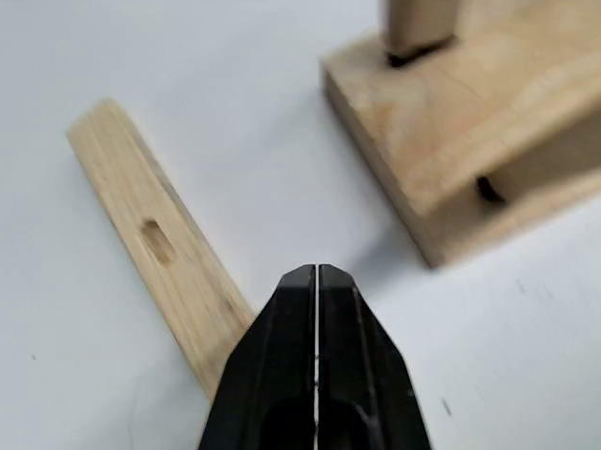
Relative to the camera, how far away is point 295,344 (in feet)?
0.204

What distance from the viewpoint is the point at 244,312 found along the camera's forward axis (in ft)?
0.448

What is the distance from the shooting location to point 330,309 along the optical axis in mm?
69

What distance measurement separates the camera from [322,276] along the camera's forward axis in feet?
0.267

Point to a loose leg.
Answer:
(156, 248)

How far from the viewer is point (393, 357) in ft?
0.197
